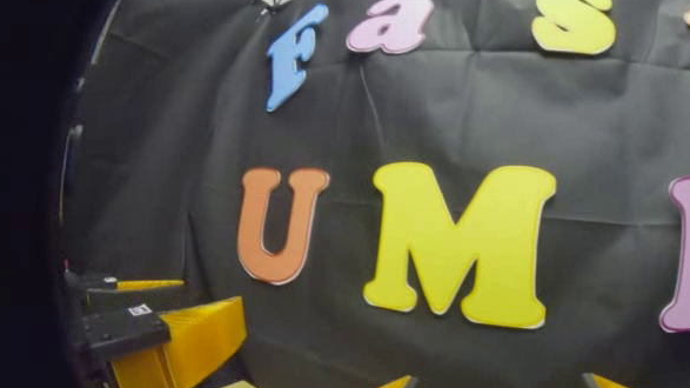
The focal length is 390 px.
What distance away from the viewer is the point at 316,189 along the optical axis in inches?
33.67

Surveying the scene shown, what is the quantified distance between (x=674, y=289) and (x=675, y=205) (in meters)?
0.182

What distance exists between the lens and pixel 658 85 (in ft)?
1.880

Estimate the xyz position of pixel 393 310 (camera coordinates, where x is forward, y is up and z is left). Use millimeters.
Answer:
(716, -254, -87)

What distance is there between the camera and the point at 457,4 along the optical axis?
824mm

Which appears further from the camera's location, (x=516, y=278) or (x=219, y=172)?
(x=219, y=172)

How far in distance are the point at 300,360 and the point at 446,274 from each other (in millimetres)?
435

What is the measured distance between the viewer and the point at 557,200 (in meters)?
0.620

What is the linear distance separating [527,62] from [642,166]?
1.124ft

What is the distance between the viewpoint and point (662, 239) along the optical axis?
0.505m

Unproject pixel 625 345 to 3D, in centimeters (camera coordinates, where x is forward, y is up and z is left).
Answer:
(49.4, -29.7, -47.8)

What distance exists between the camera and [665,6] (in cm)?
60.1

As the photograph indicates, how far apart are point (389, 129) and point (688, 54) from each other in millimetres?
693

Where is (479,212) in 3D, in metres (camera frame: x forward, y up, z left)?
(0.684, -0.036, -0.247)

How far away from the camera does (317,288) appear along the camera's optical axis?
0.822m

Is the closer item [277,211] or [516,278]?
[516,278]

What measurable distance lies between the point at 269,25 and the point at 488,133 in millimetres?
799

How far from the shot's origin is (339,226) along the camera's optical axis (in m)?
0.816

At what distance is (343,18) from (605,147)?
2.458 feet

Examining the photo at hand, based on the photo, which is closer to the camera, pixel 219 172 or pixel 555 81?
pixel 555 81

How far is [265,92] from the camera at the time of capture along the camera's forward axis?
102.2 centimetres
